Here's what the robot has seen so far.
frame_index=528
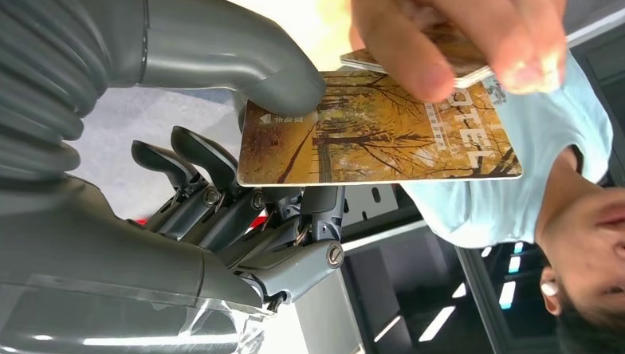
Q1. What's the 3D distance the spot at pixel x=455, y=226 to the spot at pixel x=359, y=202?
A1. 20.5 inches

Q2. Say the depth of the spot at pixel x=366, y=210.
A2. 37.4 inches

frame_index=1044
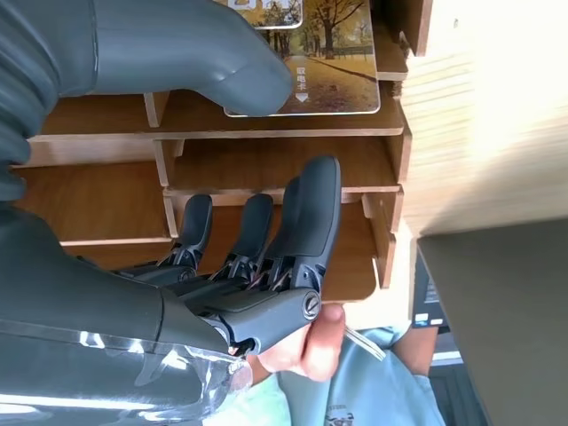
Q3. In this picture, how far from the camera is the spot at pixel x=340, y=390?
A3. 23.3 inches

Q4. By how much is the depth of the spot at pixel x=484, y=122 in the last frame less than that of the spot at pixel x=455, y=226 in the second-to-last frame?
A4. 6.7 inches

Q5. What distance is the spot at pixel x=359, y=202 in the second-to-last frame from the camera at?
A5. 38.0 inches

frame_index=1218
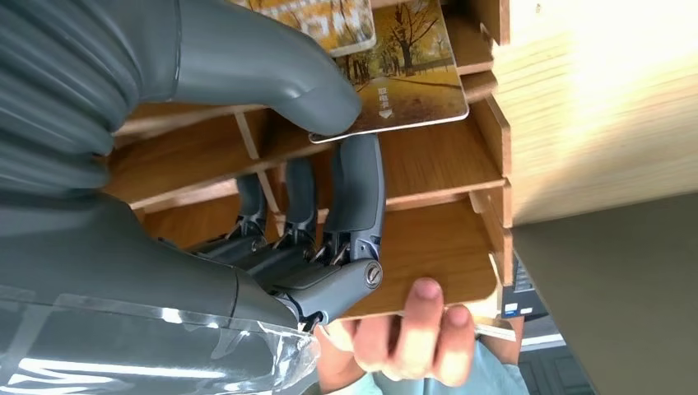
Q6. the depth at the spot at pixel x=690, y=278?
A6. 9.7 inches

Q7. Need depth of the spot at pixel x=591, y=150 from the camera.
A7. 10.6 inches

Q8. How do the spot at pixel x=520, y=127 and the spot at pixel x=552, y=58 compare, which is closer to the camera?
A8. the spot at pixel x=552, y=58

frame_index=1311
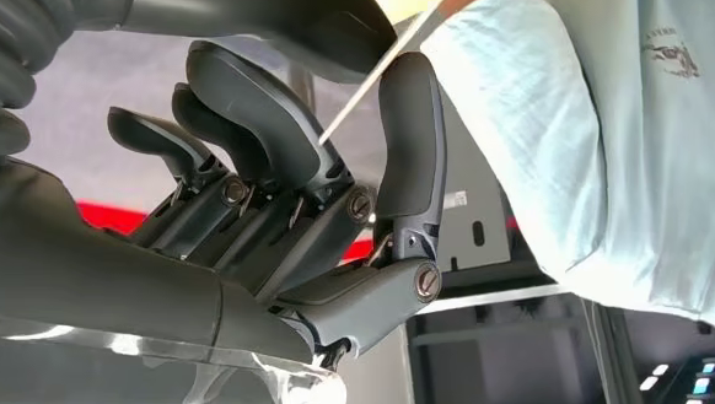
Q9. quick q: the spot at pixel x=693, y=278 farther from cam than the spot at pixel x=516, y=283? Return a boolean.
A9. false

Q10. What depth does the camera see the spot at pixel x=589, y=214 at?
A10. 15.3 inches

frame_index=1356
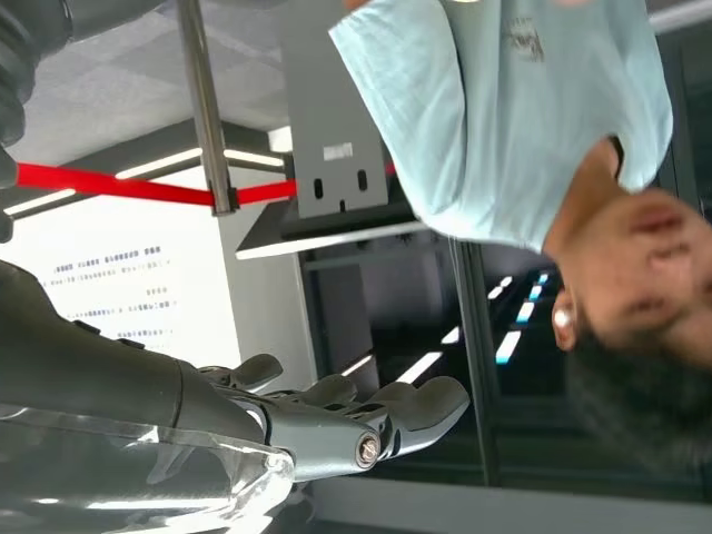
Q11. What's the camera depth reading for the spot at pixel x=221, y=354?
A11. 96.9 inches

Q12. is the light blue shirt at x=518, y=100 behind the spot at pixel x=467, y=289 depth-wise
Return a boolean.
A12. false

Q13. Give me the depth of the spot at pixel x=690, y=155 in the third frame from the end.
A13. 10.7 inches

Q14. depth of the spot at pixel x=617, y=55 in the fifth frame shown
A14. 22.2 inches

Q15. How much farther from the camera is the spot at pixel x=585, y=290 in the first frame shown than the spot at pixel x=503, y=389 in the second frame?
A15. 6.3 inches

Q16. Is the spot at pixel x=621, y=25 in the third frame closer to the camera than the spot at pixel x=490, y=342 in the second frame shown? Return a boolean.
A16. true

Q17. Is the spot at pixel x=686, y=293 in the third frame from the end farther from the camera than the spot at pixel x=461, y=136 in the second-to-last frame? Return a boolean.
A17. false

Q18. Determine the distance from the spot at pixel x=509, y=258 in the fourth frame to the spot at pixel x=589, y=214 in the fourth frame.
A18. 19.3 inches

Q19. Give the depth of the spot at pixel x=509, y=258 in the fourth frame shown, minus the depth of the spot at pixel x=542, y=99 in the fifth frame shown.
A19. 14.4 inches

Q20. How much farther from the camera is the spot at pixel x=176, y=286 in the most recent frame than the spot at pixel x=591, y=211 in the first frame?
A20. 83.0 inches

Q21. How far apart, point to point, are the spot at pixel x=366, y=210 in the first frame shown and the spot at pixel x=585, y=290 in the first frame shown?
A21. 23.1 inches

